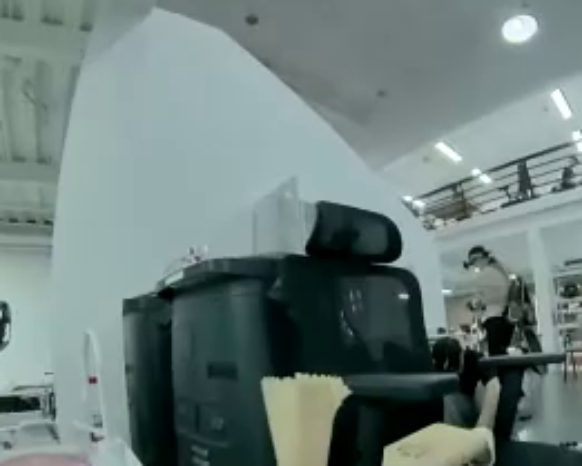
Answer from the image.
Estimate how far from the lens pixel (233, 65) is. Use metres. 3.04 m or so.
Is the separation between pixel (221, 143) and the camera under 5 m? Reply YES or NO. YES
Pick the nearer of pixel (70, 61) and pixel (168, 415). Pretty sure it's pixel (168, 415).
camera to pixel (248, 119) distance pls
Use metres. That's 2.91 m.
